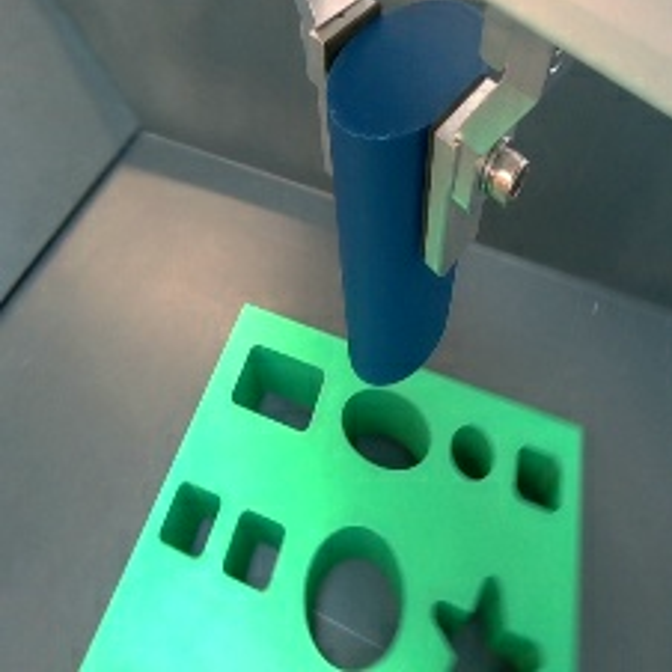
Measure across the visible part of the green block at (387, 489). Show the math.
Physical size: about 23.8 cm
Endpoints: (162, 489), (578, 489)
Size in the image = 578 - 162 = 416 px
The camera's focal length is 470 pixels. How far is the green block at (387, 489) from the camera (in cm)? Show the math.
Depth = focal length * physical size / size in the image = 470 * 23.8 / 416 = 26.9 cm
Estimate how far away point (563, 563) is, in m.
0.248
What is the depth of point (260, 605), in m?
0.235
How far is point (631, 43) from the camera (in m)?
0.065
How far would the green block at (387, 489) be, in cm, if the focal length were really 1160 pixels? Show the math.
Depth = focal length * physical size / size in the image = 1160 * 23.8 / 416 = 66.4 cm
